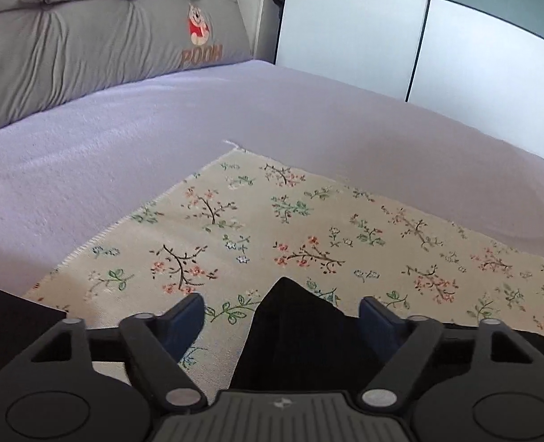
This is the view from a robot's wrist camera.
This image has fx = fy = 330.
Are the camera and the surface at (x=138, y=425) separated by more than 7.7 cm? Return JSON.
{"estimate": false}
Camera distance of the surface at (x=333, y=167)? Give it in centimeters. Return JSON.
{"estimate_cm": 42.0}
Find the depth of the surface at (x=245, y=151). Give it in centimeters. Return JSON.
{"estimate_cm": 41.1}
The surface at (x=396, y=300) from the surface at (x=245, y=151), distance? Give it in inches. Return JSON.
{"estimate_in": 10.4}
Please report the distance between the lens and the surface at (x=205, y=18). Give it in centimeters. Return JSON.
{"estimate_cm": 70.3}
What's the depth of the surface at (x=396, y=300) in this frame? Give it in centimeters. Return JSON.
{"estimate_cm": 23.3}
